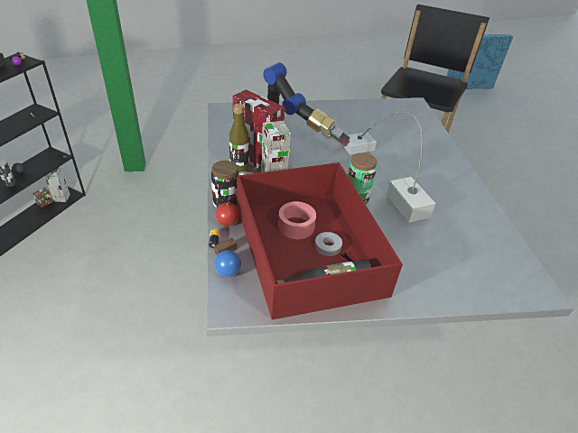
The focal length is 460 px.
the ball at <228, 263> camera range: 3.6 ft
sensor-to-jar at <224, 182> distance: 4.1 ft
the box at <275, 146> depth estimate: 4.3 ft
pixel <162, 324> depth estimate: 6.7 ft
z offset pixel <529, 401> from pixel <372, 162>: 2.0 ft
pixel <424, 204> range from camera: 4.3 ft
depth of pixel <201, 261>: 7.6 ft
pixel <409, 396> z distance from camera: 6.1 ft
